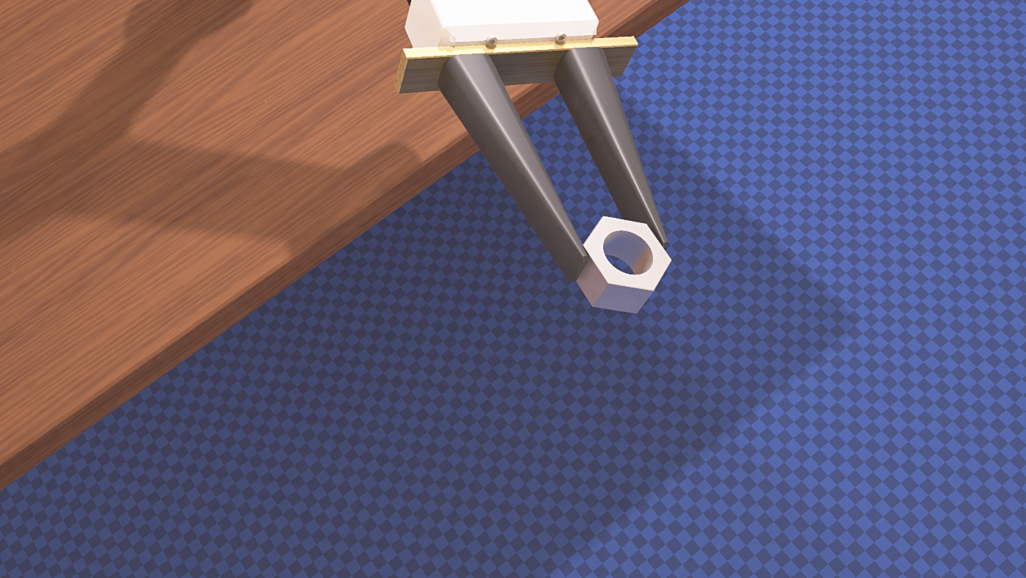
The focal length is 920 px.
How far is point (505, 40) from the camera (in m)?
0.396
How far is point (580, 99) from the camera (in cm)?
40.0
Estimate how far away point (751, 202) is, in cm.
129.1
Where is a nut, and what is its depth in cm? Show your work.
Pixel: (632, 251)
Edge pixels: (616, 309), (633, 221)
Apparent size = √((633 - 616)² + (309 - 221)²) = 90 px
Actual size ≈ 3.6 cm
Distance from the camera = focal length × actual size / apparent size = 920 × 3.6 / 90 = 36.8 cm
